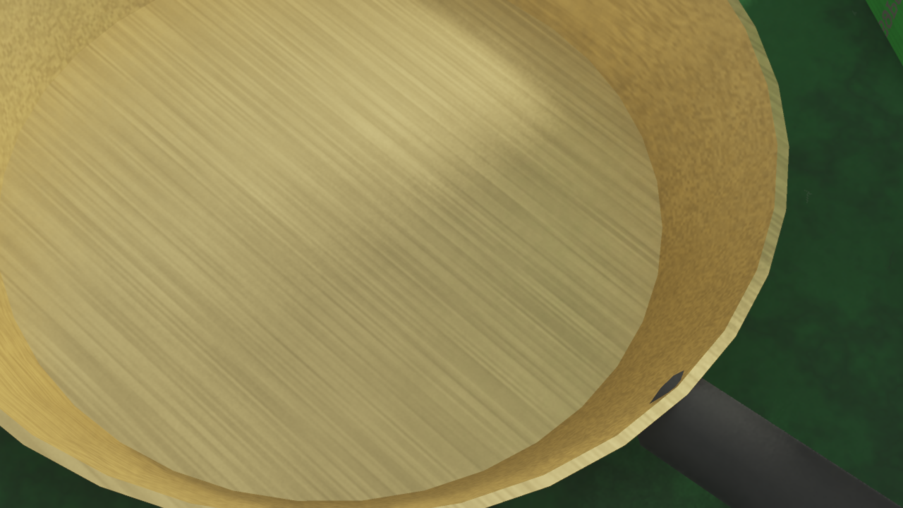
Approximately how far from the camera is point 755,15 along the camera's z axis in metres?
0.53

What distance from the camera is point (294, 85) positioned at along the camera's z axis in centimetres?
50.2

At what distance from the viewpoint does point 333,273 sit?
18.32 inches

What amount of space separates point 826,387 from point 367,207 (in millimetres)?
135

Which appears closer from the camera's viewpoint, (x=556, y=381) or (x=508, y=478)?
(x=508, y=478)

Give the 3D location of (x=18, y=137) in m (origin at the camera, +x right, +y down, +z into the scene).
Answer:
(-0.124, -0.033, 0.486)

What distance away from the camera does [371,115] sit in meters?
0.50

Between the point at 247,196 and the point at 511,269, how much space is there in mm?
77

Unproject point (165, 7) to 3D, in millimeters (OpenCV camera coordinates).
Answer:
(-87, -75, 516)

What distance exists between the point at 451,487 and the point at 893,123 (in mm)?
188

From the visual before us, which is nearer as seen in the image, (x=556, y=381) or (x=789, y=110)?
(x=556, y=381)

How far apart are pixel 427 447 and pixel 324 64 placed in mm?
131

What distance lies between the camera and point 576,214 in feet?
1.58

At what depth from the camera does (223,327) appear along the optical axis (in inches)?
17.88

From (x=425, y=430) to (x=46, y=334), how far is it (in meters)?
0.10

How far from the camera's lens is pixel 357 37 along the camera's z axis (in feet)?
1.68

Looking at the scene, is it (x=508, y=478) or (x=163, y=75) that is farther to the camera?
(x=163, y=75)

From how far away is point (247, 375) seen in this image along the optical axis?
446mm

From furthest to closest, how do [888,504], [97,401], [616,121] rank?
1. [616,121]
2. [97,401]
3. [888,504]

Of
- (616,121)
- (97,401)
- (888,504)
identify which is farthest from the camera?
(616,121)

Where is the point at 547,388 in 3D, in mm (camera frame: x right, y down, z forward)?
(25, 35, 449)

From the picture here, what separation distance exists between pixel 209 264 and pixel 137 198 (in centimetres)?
3.0

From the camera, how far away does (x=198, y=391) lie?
0.44 metres
